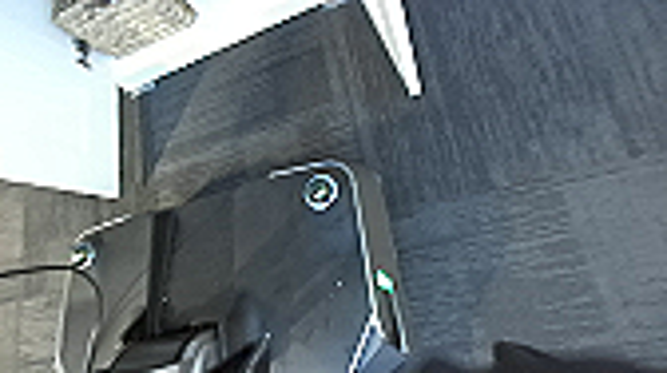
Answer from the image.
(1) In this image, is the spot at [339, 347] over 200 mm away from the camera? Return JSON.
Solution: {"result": true}
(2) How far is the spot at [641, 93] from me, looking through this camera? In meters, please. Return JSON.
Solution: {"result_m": 0.665}
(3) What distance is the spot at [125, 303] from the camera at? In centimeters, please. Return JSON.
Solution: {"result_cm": 65.5}
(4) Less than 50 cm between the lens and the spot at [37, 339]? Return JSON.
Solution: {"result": false}
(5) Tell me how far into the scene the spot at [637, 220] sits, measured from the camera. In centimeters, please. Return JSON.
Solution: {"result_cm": 64.2}
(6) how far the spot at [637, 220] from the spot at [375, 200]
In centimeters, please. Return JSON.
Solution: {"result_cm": 50.1}
